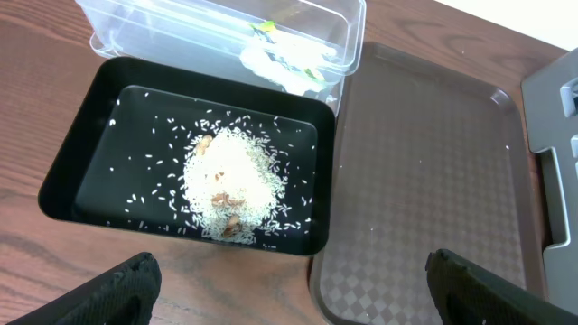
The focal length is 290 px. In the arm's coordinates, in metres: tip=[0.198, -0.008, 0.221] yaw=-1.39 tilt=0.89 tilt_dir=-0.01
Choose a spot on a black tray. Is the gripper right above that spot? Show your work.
Black tray: pixel (145, 93)
Going straight down, the gripper lands at: (235, 282)
Gap right in the image ~ -0.128 m
Gap up in the image ~ 0.211 m
Image right, in the arm's axes = (cos(yaw), sin(yaw)) = (cos(-1.39), sin(-1.39)) = (0.180, -0.984)
Image up, in the arm's axes = (-sin(yaw), cos(yaw)) = (0.984, 0.180)
Move = gap right * image right + gap up * image up = -0.128 * (0.180, -0.984) + 0.211 * (0.984, 0.180) = (0.185, 0.164) m
Goal = tip + move = (0.198, -0.008) + (0.185, 0.164) = (0.383, 0.156) m
Length of the move = sqrt(0.185**2 + 0.164**2) = 0.247 m
Lined up (within 0.02 m)? 0.247 >= 0.02, so no
